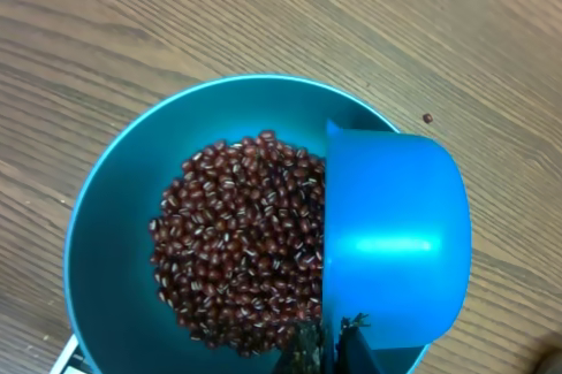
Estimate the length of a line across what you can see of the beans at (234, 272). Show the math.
Real size ≈ 11.4 cm
Endpoints: (232, 347), (238, 141)
Size in the image = sqrt((238 - 232)^2 + (347 - 141)^2) = 206 px
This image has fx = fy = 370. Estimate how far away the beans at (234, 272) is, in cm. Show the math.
Depth = focal length * real size / size in the image = 370 * 11.4 / 206 = 20.5 cm
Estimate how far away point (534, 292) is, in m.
0.30
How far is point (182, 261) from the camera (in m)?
0.20
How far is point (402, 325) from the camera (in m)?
0.11
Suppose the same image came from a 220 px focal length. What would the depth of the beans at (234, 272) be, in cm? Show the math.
Depth = focal length * real size / size in the image = 220 * 11.4 / 206 = 12.2 cm
